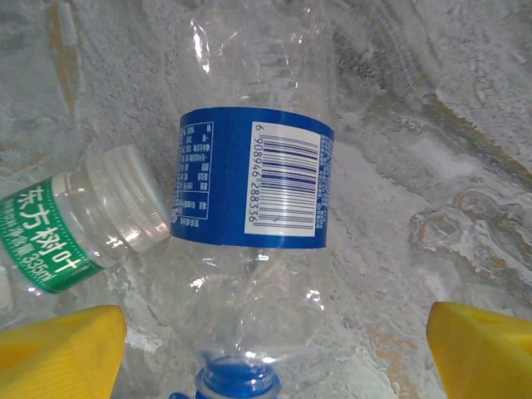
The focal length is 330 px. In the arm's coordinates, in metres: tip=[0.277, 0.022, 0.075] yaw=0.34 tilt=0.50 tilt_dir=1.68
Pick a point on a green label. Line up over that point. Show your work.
Green label: pixel (50, 229)
Spot straight below the gripper: (269, 309)
Error right in the image ~ -0.071 m
Error up in the image ~ 0.026 m
Image right, in the arm's axes = (cos(yaw), sin(yaw)) = (cos(0.34), sin(0.34)) = (0.943, 0.333)
Image up, in the arm's axes = (-sin(yaw), cos(yaw)) = (-0.333, 0.943)
Move = error right * image right + error up * image up = -0.071 * (0.943, 0.333) + 0.026 * (-0.333, 0.943) = (-0.076, 0.001) m
New position = tip + move = (0.277, 0.022) + (-0.076, 0.001) = (0.201, 0.023) m
Length of the move = sqrt((-0.076)**2 + 0.001**2) = 0.076 m
Already lined up (within 0.02 m)? 0.076 >= 0.02, so no
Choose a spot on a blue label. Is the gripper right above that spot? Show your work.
Blue label: pixel (249, 174)
Spot straight below the gripper: (269, 309)
Error right in the image ~ -0.007 m
Error up in the image ~ 0.043 m
Image right, in the arm's axes = (cos(yaw), sin(yaw)) = (cos(0.34), sin(0.34)) = (0.943, 0.333)
Image up, in the arm's axes = (-sin(yaw), cos(yaw)) = (-0.333, 0.943)
Move = error right * image right + error up * image up = -0.007 * (0.943, 0.333) + 0.043 * (-0.333, 0.943) = (-0.021, 0.038) m
New position = tip + move = (0.277, 0.022) + (-0.021, 0.038) = (0.256, 0.060) m
Length of the move = sqrt((-0.021)**2 + 0.038**2) = 0.043 m
Lined up (within 0.02 m)? 0.043 >= 0.02, so no
